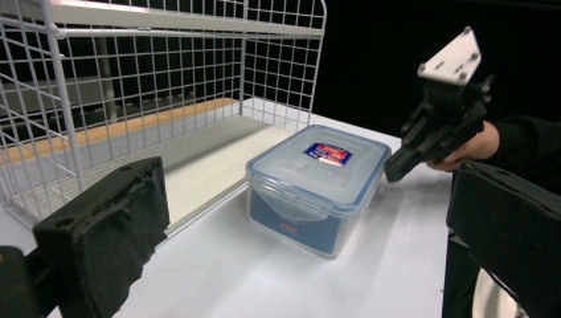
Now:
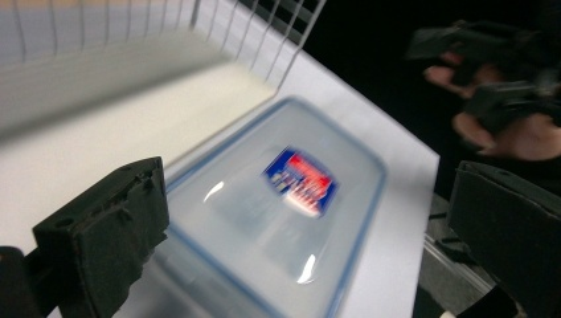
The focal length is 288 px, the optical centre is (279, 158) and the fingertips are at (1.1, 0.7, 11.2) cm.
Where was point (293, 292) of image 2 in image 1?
[334, 191]
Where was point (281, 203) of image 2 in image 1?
[317, 161]
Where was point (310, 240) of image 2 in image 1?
[339, 173]
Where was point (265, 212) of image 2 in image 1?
[309, 165]
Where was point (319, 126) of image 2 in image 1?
[334, 134]
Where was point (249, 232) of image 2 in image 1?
[302, 172]
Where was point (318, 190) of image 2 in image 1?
[339, 156]
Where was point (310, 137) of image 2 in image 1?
[328, 138]
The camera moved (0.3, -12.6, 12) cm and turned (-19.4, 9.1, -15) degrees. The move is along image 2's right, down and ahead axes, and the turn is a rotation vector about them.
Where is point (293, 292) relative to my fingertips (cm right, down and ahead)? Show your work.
Match in image 1: (334, 191)
Lens distortion: small
Without the rotation = (334, 191) rotated by (19.4, -9.1, 15) degrees = (291, 101)
Parallax in y = 101 − 292 = -191 px
Pixels from centre = 101 − 158 = -57 px
Depth = (focal length × move down − pixels from centre × move ahead) / parallax = (288 × (-12.6) − (-57) × 12) / (-191) = (-3628.8 − (-684)) / (-191) = -2944.8 / (-191) = 15.4 cm
Right of the camera = (x − centre x) × depth / focal length = (293 − 279) × 15.4 / 288 = 0.7 cm
Down from the camera = (y − centre y) × depth / focal length = (292 − 158) × 15.4 / 288 = 7.2 cm
Offset = (right, down, depth) − fingertips = (0.7, 7.2, 15.4) − (1.1, 0.7, 11.2) = (-0.4, 6.5, 4.2) cm
Between the fingers? no
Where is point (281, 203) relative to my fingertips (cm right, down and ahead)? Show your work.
Match in image 1: (317, 161)
Lens distortion: small
Without the rotation = (317, 161) rotated by (19.4, -9.1, 15) degrees = (283, 66)
Parallax in y = 66 − 203 = -137 px
Pixels from centre = 66 − 158 = -92 px
Depth = (focal length × move down − pixels from centre × move ahead) / parallax = (288 × (-12.6) − (-92) × 12) / (-137) = (-3628.8 − (-1104)) / (-137) = -2524.8 / (-137) = 18.4 cm
Right of the camera = (x − centre x) × depth / focal length = (281 − 279) × 18.4 / 288 = 0.1 cm
Down from the camera = (y − centre y) × depth / focal length = (203 − 158) × 18.4 / 288 = 2.9 cm
Offset = (right, down, depth) − fingertips = (0.1, 2.9, 18.4) − (1.1, 0.7, 11.2) = (-1.0, 2.2, 7.2) cm
Between the fingers? no
